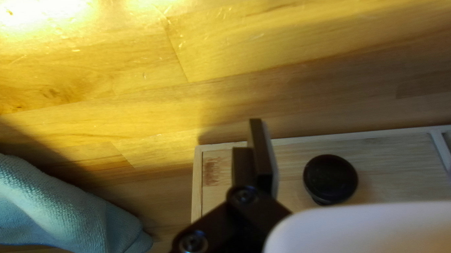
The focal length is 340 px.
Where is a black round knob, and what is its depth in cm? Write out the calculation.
Position in the image: (329, 174)
Edges: (305, 187), (355, 170)
Apparent size = sqrt((355 - 305)^2 + (187 - 170)^2) = 53 px
Actual size ≈ 3.0 cm
Depth = focal length * actual size / apparent size = 340 * 3.0 / 53 = 19.2 cm
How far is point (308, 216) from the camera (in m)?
0.07
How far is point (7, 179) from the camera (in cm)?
23.4
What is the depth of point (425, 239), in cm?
6.9
